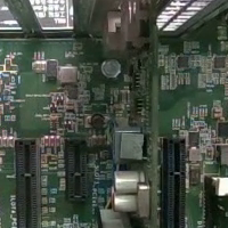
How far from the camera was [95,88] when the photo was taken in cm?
19.2

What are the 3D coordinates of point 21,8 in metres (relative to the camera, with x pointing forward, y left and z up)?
(0.150, 0.031, 0.035)

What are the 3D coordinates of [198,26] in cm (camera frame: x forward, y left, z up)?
(19.5, -3.6, 3.7)

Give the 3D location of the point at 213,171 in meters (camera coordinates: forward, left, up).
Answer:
(0.196, -0.043, -0.025)

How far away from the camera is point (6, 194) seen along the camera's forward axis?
18.9 centimetres

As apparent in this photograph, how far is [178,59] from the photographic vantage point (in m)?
0.195

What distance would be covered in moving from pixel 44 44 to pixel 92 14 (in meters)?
0.050

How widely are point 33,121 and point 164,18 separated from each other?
2.77 inches

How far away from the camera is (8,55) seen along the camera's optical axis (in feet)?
0.622

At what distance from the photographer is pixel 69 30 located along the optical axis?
18.4 centimetres

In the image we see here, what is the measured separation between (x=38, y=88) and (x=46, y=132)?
0.75 inches

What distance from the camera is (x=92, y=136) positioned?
0.192m

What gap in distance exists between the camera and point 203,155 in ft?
0.642

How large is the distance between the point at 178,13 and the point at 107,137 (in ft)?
0.215

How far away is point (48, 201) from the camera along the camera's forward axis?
0.625ft

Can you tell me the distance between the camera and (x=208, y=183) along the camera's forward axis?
193mm

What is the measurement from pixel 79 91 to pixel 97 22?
0.042 metres

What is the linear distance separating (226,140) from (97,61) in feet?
0.215
